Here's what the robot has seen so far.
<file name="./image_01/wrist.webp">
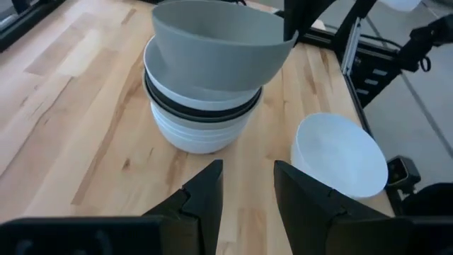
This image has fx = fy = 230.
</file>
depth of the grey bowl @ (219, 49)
0.191 m.
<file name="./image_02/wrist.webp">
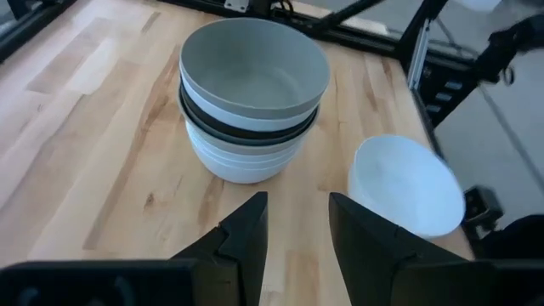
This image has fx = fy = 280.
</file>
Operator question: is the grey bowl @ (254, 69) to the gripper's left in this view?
Yes.
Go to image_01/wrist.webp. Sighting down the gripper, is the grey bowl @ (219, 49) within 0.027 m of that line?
No.
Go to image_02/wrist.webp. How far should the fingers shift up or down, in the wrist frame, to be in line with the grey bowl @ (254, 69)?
Up by 0.039 m.
